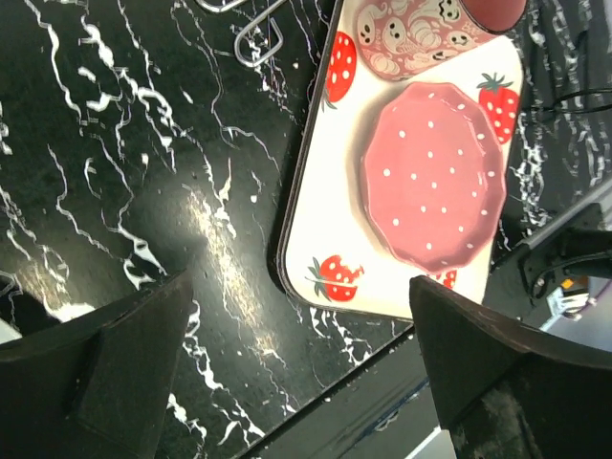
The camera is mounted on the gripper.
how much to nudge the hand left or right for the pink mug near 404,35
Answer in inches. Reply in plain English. To be in line with the pink mug near 404,35, the fingertips should slide 3 inches to the right.
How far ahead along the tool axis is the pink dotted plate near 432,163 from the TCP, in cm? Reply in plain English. Along the gripper's pointing direction, the pink dotted plate near 432,163 lies ahead of the fingertips by 23 centimeters.
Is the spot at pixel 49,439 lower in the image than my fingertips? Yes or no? Yes.
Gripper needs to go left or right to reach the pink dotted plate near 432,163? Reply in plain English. Horizontally, the pink dotted plate near 432,163 is offset from the gripper to the right.
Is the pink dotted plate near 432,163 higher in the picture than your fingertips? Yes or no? Yes.
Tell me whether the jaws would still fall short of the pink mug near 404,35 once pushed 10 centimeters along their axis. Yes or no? Yes.
